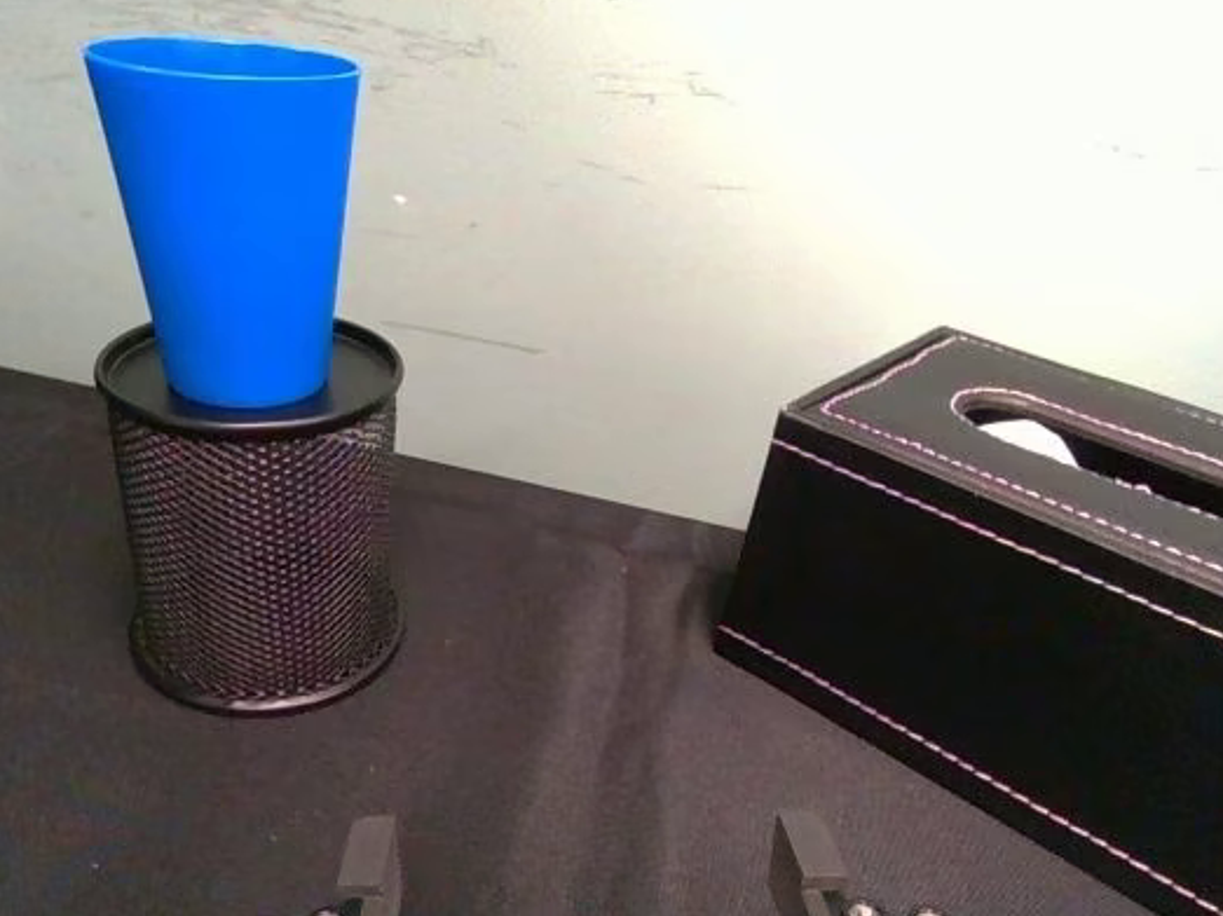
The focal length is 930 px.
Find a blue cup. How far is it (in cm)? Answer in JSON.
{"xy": [230, 134], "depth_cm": 19.8}
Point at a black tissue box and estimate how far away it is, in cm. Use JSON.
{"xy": [1032, 626], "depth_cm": 24.2}
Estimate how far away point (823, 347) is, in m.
0.593
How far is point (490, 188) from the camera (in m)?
0.601
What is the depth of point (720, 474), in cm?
66.2
